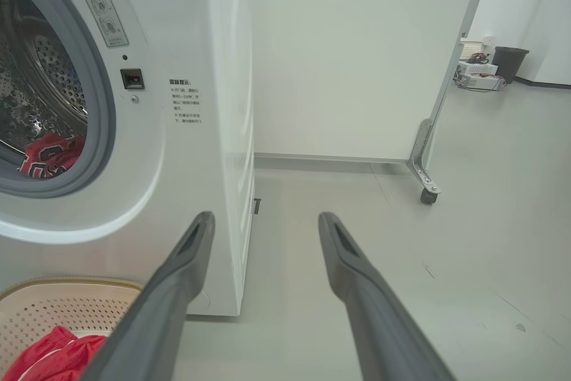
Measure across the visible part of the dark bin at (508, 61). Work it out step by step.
True span ≈ 22.8 cm
Opposite edges: (494, 53), (519, 67)
Apparent span = √((519 − 494)² + (67 − 53)²) = 29 px
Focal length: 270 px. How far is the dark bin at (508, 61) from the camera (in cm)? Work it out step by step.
Distance = focal length × true span ÷ apparent span = 270 × 22.8 ÷ 29 = 212.3 cm
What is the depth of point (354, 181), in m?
0.942
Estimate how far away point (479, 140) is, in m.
1.233
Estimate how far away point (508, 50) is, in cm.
204.0
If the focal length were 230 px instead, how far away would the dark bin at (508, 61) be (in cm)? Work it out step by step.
Distance = focal length × true span ÷ apparent span = 230 × 22.8 ÷ 29 = 180.8 cm
